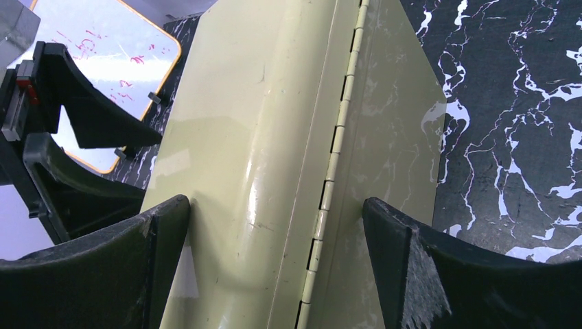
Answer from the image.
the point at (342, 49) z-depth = 0.136m.
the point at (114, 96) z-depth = 0.634m.
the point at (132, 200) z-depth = 0.229m.
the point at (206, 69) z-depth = 0.182m.
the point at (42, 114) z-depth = 0.212m.
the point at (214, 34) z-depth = 0.193m.
